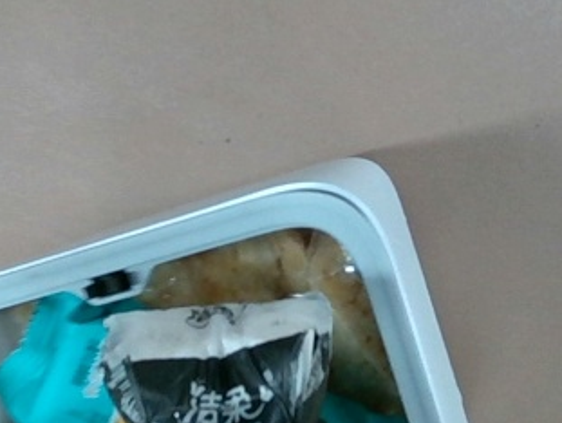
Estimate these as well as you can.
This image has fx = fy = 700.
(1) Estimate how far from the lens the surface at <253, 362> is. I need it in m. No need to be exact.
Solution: 0.13 m
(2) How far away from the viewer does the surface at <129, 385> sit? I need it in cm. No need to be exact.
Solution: 13 cm
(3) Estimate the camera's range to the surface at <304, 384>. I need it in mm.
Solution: 132 mm
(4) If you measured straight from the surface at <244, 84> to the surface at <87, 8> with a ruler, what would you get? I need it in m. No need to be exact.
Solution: 0.08 m
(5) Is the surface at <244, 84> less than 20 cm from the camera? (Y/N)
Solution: N
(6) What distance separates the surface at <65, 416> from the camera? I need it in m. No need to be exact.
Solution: 0.22 m
